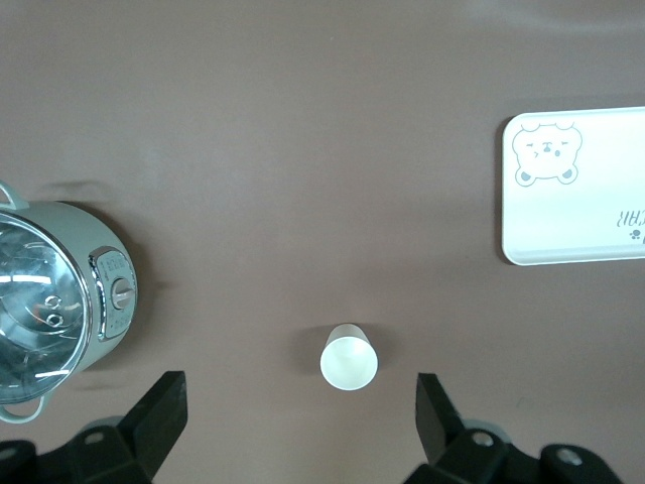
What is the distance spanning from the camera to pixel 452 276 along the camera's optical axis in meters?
0.596

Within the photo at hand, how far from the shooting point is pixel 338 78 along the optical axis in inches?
21.82

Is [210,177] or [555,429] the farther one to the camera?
[555,429]

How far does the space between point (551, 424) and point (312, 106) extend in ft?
2.062

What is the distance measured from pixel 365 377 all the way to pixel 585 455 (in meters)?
0.448

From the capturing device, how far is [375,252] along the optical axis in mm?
590

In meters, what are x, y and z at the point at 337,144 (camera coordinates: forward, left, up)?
(0.567, -0.017, 0.148)

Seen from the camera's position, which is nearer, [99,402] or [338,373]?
[338,373]

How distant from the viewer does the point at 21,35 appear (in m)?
0.543

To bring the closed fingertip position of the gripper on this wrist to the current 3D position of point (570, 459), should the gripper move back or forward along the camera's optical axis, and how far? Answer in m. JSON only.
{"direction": "back", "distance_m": 0.071}

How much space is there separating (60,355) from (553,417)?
75.1 centimetres

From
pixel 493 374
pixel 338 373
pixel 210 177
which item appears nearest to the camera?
pixel 338 373

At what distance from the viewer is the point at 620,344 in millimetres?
613

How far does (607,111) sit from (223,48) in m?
0.556

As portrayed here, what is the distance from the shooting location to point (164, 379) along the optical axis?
5.60 inches

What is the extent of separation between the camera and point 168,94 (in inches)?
21.87

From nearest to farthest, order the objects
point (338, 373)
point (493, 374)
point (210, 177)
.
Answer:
point (338, 373), point (210, 177), point (493, 374)

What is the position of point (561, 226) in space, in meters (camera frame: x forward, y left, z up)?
(0.583, -0.355, 0.030)

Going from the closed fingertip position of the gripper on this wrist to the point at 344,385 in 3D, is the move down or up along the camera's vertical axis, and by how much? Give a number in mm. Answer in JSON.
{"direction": "down", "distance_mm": 126}

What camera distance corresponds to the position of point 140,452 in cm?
11.7

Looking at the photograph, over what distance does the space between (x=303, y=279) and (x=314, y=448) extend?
282mm

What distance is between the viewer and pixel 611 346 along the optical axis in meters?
0.613

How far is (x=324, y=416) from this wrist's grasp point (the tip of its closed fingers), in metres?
0.510

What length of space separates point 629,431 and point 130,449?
0.798 metres

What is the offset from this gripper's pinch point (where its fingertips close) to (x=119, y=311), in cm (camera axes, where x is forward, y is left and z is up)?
(34.4, 26.0, -2.2)

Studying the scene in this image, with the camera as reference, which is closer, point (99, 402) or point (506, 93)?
point (506, 93)

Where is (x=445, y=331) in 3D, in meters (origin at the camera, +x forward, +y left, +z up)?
(0.608, -0.188, -0.132)
